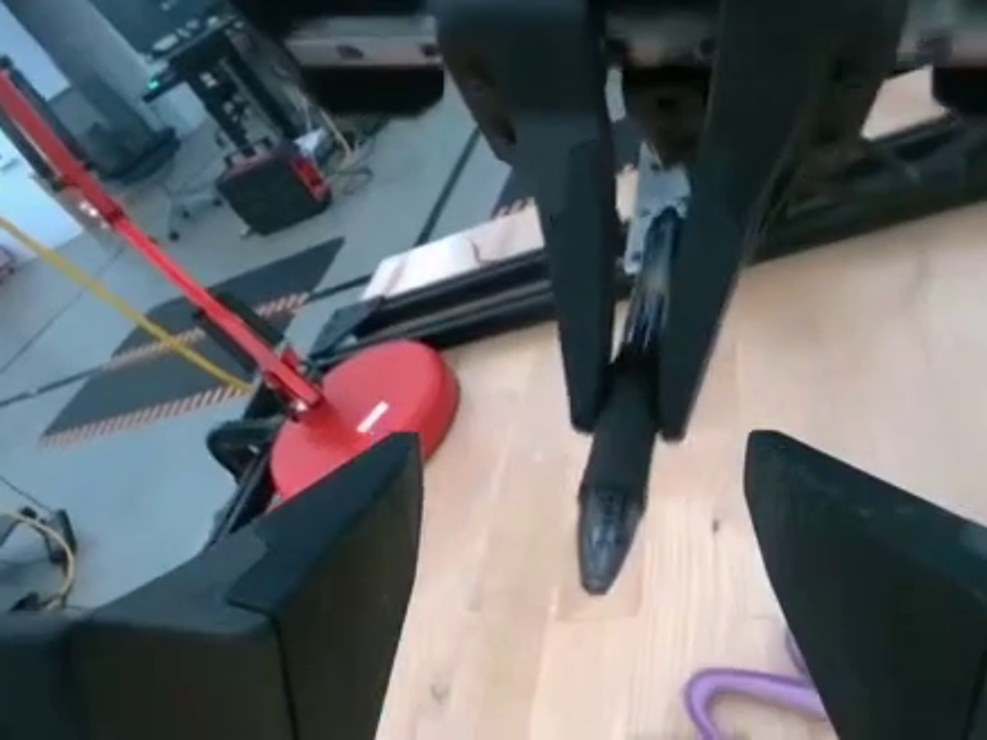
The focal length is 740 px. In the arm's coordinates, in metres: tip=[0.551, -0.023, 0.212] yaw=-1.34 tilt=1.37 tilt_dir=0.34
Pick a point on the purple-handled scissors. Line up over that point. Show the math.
Purple-handled scissors: at (784, 691)
Where the gripper would land: (595, 475)
Gap right in the image ~ -0.005 m (as if seen from straight overhead; perspective puts the point's pixel right of the landing spot)
Gap up in the image ~ 0.073 m (as if seen from straight overhead; perspective puts the point's pixel below the landing spot)
Image right, in the arm's axes = (cos(yaw), sin(yaw)) = (cos(-1.34), sin(-1.34)) = (0.229, -0.973)
Image up, in the arm's axes = (-sin(yaw), cos(yaw)) = (0.973, 0.229)
Move = gap right * image right + gap up * image up = -0.005 * (0.229, -0.973) + 0.073 * (0.973, 0.229) = (0.070, 0.022) m
Goal = tip + move = (0.551, -0.023) + (0.070, 0.022) = (0.621, -0.001) m
Length of the move = sqrt(0.070**2 + 0.022**2) = 0.073 m
Lined up before the move (within 0.02 m)? 0.073 >= 0.02, so no
